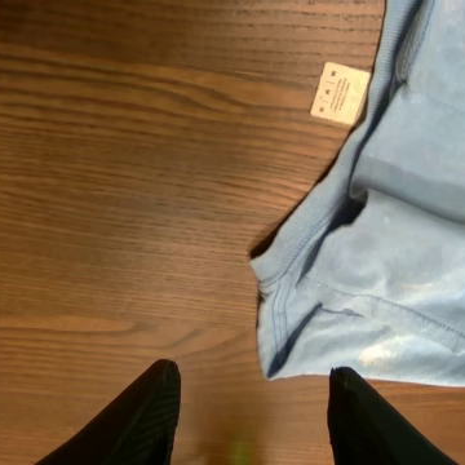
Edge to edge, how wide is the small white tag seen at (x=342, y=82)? 2.3 cm
